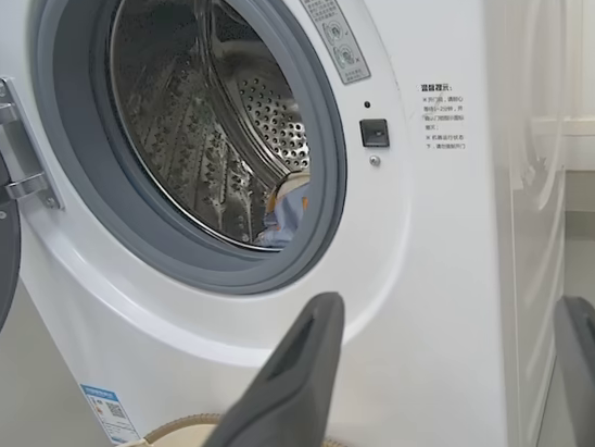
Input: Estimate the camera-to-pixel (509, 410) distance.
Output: ~42.6 cm
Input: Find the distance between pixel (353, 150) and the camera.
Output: ~40.9 cm
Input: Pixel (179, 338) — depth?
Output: ~60.8 cm
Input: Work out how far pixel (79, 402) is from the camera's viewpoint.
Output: ~93.3 cm
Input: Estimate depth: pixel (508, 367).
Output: ~41.4 cm
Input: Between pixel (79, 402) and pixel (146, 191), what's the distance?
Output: ~48.4 cm
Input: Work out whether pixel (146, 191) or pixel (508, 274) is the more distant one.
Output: pixel (146, 191)
